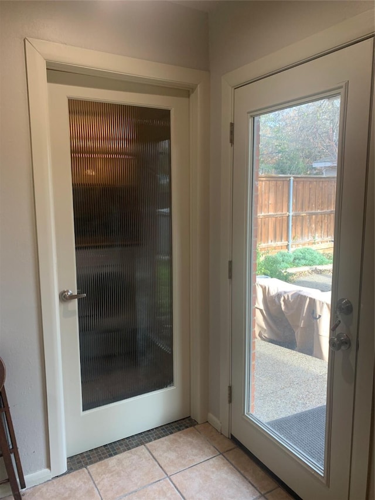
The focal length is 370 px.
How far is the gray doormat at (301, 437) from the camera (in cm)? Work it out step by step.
Edge pixels: (322, 405), (322, 467)
True size ≈ 30.2 cm
Size in pixels = 467 - 405 = 62 px
Depth = focal length · true size / size in pixels = 370 · 30.2 / 62 = 180.2 cm
